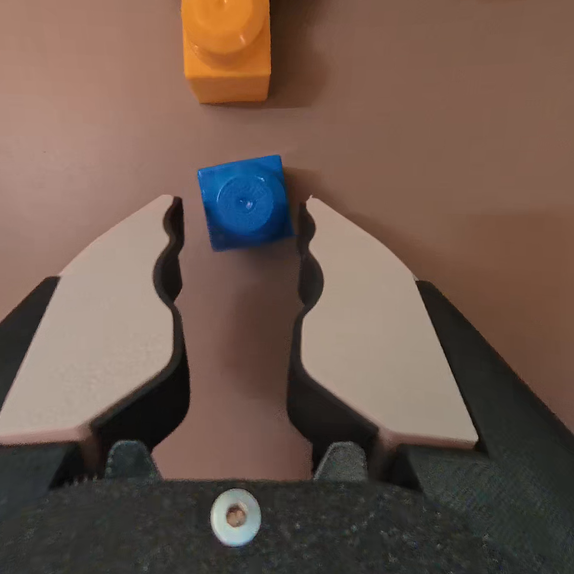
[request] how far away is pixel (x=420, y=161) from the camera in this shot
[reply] Approximately 0.188 metres.
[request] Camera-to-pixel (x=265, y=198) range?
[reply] Approximately 0.129 metres.
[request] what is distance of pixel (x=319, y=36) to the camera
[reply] Approximately 0.173 metres.
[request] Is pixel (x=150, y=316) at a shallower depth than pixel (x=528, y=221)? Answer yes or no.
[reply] Yes.
